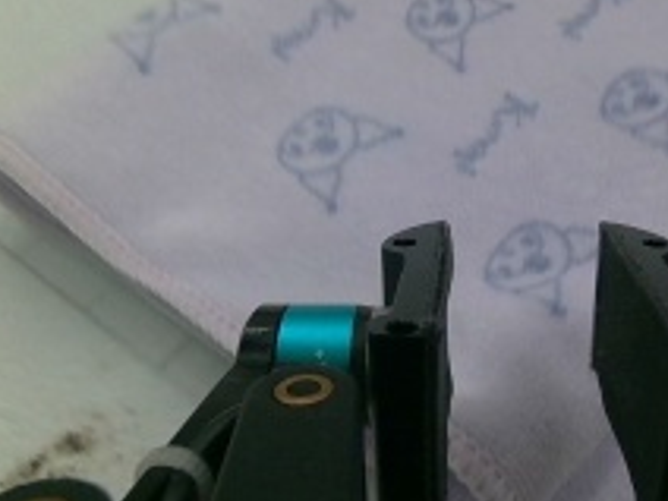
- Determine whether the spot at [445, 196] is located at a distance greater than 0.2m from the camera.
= no
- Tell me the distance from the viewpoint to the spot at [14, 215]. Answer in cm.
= 18.0
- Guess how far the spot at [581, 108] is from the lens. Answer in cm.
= 18.1
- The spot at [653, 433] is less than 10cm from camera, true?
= yes
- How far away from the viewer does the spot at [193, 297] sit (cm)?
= 15.0
